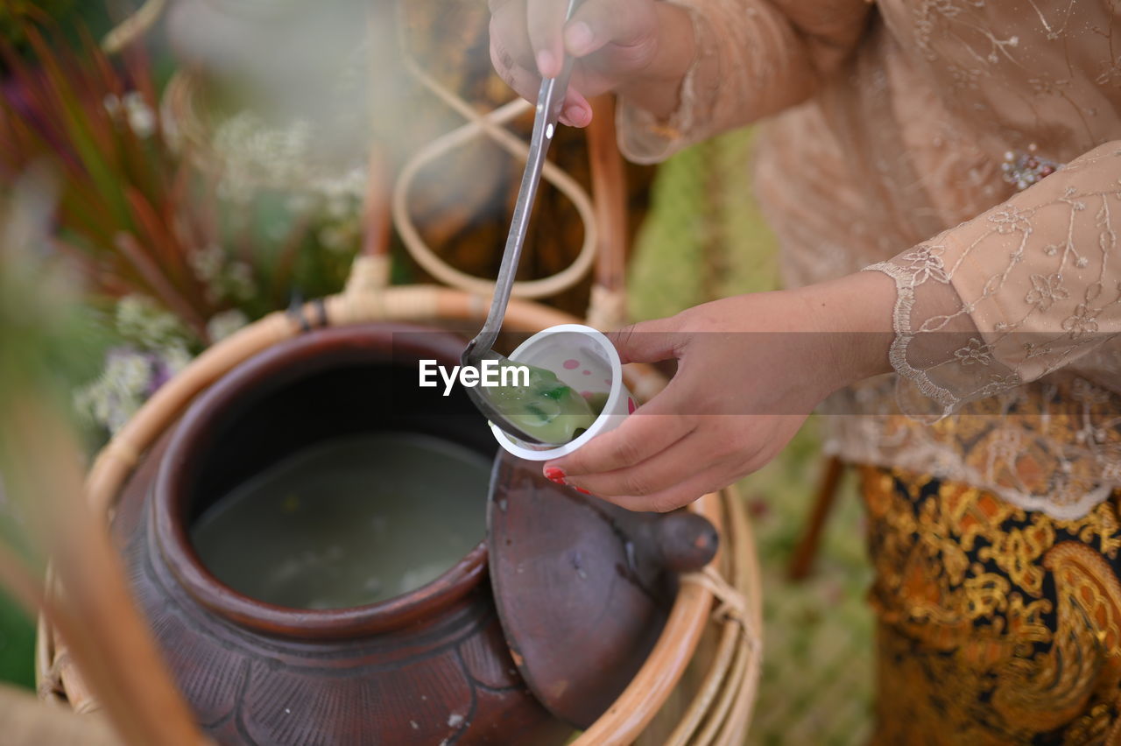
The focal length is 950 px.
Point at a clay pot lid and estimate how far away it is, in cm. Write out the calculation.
Position in the image: (581, 584)
Opposite edges: (536, 462), (608, 707)
Size in the image = sqrt((608 - 536)^2 + (707 - 462)^2) = 255 px
Real size ≈ 13.8 cm
Distance = focal length * real size / size in the image = 950 * 13.8 / 255 = 51.4 cm
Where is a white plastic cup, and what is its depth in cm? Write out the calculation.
Position in the image: (579, 374)
Opposite edges: (545, 460), (592, 328)
Size in the image = sqrt((592 - 545)^2 + (460 - 328)^2) = 140 px
Real size ≈ 6.7 cm
Distance = focal length * real size / size in the image = 950 * 6.7 / 140 = 45.5 cm
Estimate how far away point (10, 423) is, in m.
0.26
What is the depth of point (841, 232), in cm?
66.0
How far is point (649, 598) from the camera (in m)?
0.54
